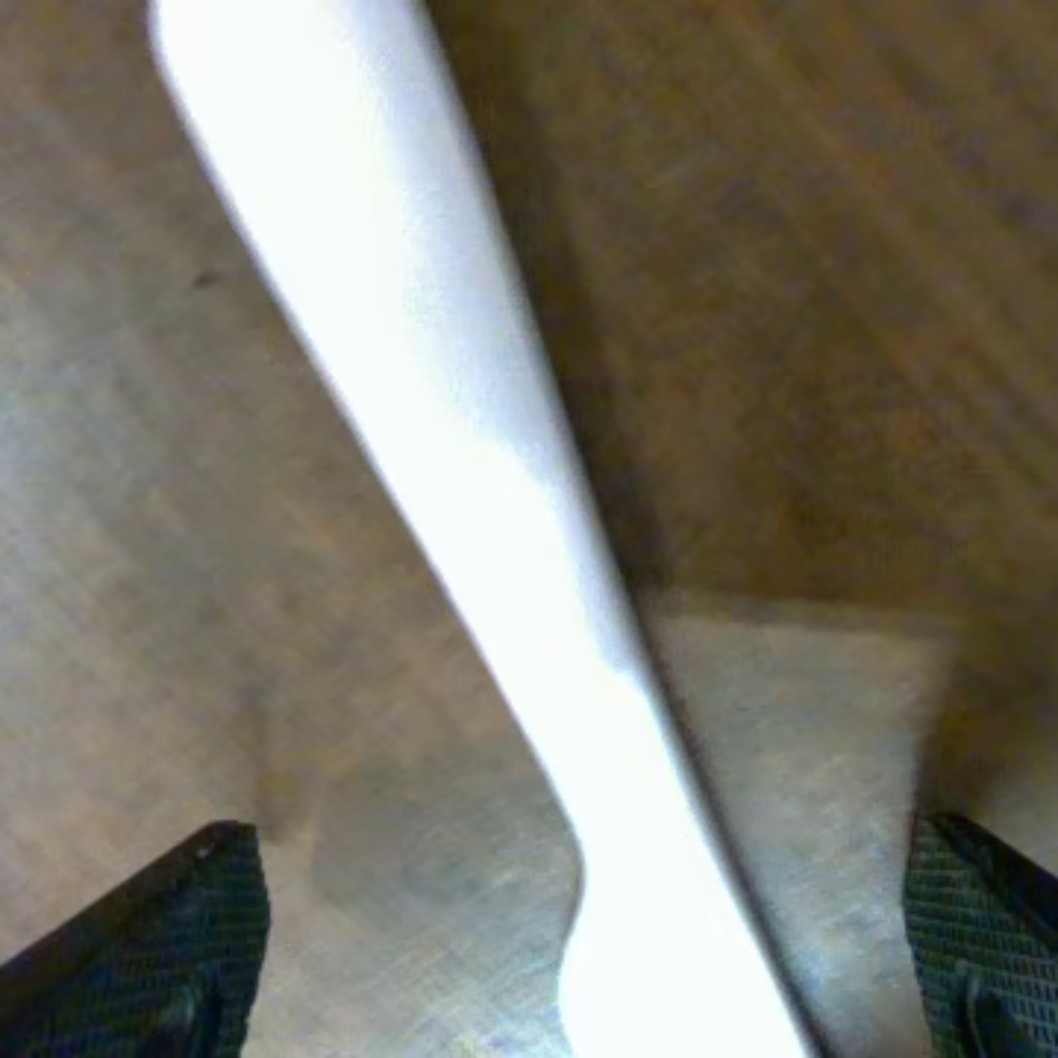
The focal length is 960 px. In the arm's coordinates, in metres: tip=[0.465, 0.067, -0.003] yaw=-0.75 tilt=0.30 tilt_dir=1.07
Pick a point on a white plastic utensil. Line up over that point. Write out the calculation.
White plastic utensil: at (327, 121)
Spot straight below the gripper: (588, 844)
Gap right in the image ≈ -0.024 m
Gap up in the image ≈ 0.072 m
Image right, in the arm's axes = (cos(yaw), sin(yaw)) = (cos(-0.75), sin(-0.75)) = (0.732, -0.682)
Image up, in the arm's axes = (-sin(yaw), cos(yaw)) = (0.682, 0.732)
Move = gap right × image right + gap up × image up = -0.024 × (0.732, -0.682) + 0.072 × (0.682, 0.732) = (0.032, 0.069) m
New position = tip + move = (0.465, 0.067) + (0.032, 0.069) = (0.497, 0.136) m
Length of the move = √(0.032² + 0.069²) = 0.076 m
Lined up to begin with (within 0.02 m)? 0.076 ≥ 0.02, so no
